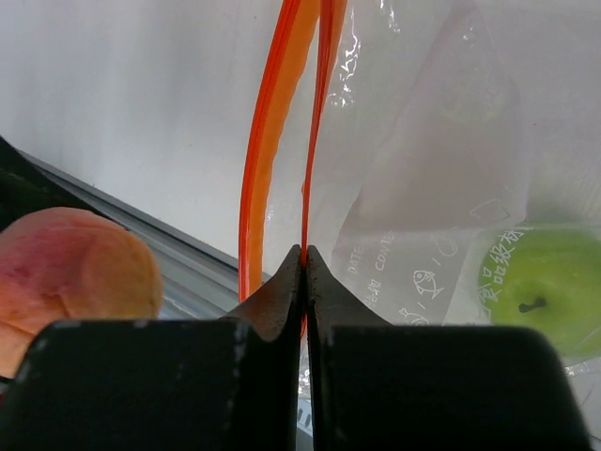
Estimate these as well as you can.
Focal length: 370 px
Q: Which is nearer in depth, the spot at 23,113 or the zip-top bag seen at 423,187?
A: The zip-top bag seen at 423,187 is nearer the lens.
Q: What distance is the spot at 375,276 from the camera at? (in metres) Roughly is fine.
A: The spot at 375,276 sits about 0.34 metres away.
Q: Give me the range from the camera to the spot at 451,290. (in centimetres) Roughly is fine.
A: The depth is 31 centimetres.
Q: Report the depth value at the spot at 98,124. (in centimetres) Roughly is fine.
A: 47 centimetres from the camera.
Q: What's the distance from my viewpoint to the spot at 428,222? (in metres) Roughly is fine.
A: I'd estimate 0.31 metres.
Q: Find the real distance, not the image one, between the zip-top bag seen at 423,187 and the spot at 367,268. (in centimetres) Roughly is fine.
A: It's about 9 centimetres.
